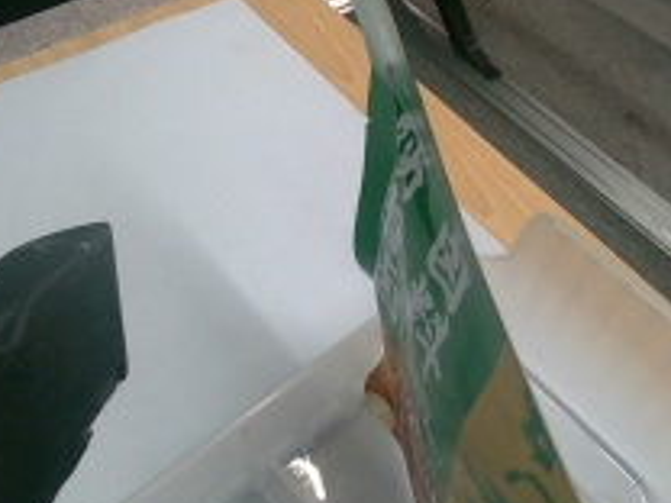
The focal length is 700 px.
1. Does the spot at pixel (453, 401) sit beyond the 0.34 meters mark from the camera? Answer yes or no.
no
2. Does the spot at pixel (275, 378) sit beyond the 0.21 meters mark from the camera? Answer yes or no.
yes
3. Does the spot at pixel (517, 56) sit beyond the 1.8 meters mark from the camera? Answer yes or no.
no
4. Does the spot at pixel (204, 53) sit beyond the 1 meter mark from the camera? Answer yes or no.
no
